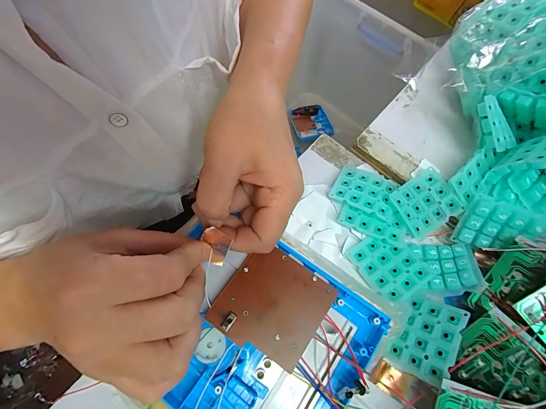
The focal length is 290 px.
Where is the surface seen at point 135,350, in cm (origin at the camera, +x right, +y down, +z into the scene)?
(-7.1, 7.6, 15.0)

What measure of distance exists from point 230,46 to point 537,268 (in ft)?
1.013

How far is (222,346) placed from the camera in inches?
8.44

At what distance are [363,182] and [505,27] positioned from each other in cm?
19.4

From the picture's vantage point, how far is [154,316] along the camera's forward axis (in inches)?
5.86

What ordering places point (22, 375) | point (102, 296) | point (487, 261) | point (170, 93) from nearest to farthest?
point (102, 296), point (170, 93), point (487, 261), point (22, 375)

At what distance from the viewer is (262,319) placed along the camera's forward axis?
213 mm

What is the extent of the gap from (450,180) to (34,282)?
32.1 cm

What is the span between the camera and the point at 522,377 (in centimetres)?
20.6

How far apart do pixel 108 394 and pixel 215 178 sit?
196 mm

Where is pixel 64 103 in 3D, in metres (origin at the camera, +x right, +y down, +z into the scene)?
(-0.124, -0.060, 0.171)

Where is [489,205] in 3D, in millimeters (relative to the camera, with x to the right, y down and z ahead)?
(187, 0, 250)

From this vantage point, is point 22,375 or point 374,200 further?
point 22,375

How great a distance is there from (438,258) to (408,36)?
2.452 ft

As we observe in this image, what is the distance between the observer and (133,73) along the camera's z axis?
7.28 inches

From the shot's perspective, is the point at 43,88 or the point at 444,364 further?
the point at 444,364

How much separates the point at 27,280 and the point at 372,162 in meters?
0.289

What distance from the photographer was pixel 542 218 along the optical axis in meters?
0.245

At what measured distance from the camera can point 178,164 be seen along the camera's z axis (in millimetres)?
231

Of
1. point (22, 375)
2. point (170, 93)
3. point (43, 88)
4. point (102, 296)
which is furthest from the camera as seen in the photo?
point (22, 375)

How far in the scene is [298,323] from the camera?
21.3 centimetres

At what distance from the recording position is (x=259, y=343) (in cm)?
20.7

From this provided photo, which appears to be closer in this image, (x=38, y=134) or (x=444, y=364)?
(x=38, y=134)
